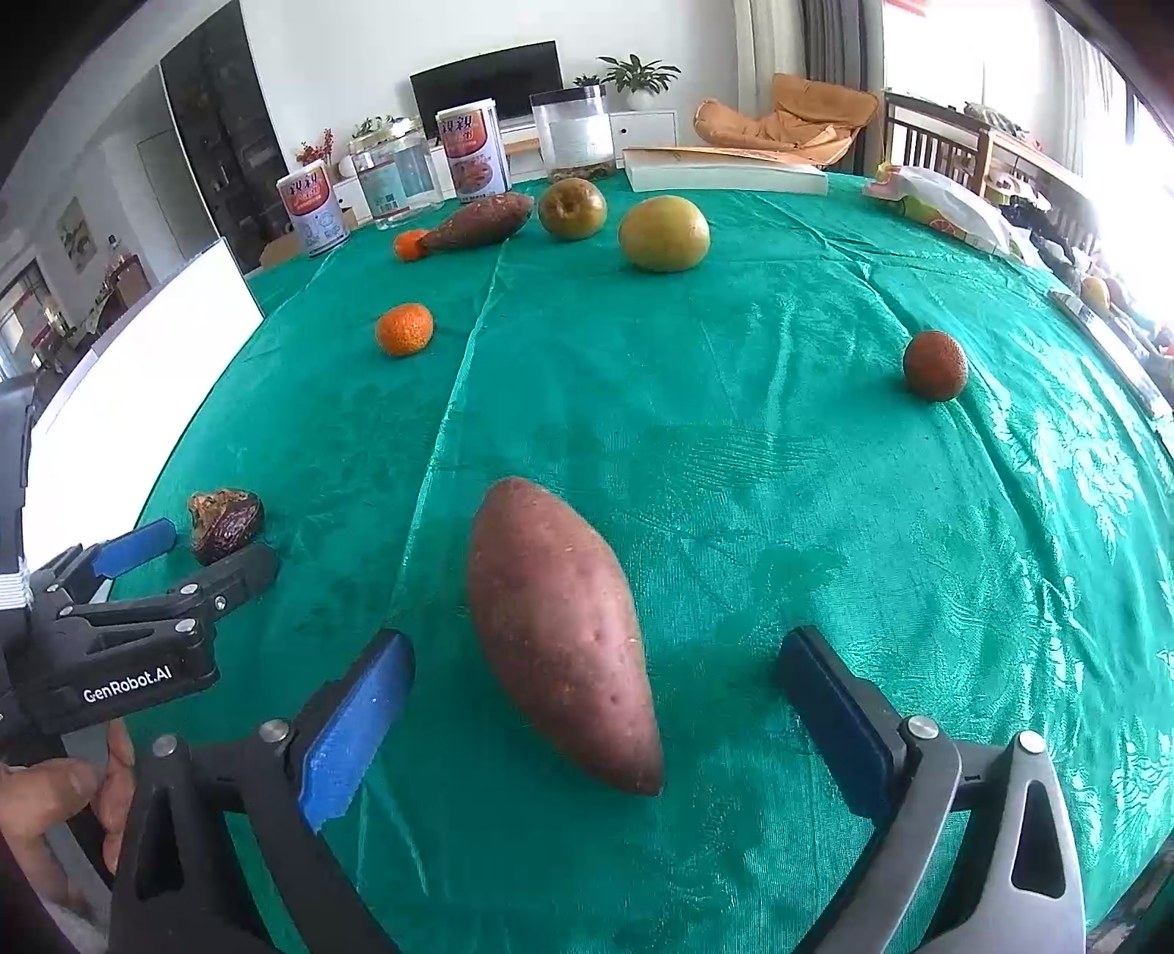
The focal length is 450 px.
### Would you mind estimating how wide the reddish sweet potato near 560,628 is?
3.6 centimetres wide.

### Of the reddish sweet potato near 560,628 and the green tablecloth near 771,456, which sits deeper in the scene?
I think the green tablecloth.

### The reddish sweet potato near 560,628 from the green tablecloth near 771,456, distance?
I get 10.4 centimetres.

